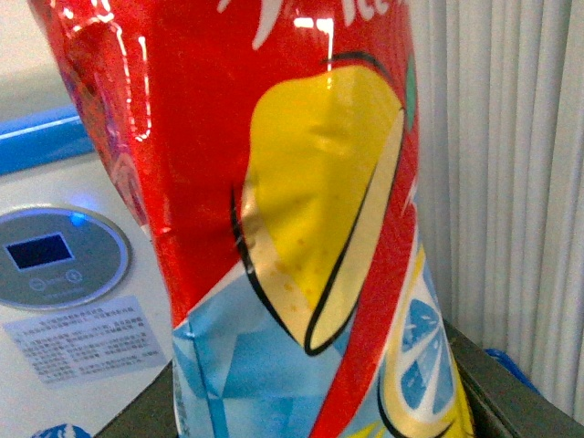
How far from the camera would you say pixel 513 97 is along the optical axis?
17.53 inches

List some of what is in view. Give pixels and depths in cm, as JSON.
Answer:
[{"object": "drink", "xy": [300, 228], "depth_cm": 6.1}, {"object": "curtain", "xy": [511, 138], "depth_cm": 46.6}]

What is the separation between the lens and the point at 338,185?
61mm

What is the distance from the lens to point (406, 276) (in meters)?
0.067

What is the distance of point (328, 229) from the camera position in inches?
2.42

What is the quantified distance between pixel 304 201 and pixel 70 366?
271mm

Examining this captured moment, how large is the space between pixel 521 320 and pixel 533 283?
0.077 meters

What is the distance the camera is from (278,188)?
61 millimetres

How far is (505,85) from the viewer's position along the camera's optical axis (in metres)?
0.450

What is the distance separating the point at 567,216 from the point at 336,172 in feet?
1.542

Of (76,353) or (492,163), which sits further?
(492,163)

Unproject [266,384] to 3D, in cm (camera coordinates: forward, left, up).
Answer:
(6.2, 0.4, -2.8)

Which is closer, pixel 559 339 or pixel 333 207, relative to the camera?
pixel 333 207

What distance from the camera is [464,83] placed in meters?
0.510

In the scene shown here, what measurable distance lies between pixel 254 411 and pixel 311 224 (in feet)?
0.111

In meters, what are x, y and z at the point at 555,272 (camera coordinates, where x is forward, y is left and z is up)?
(0.452, -0.330, -0.062)

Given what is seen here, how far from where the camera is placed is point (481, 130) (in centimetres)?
51.2

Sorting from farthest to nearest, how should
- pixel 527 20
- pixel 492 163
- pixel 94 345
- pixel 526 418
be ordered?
pixel 492 163 > pixel 527 20 > pixel 94 345 > pixel 526 418
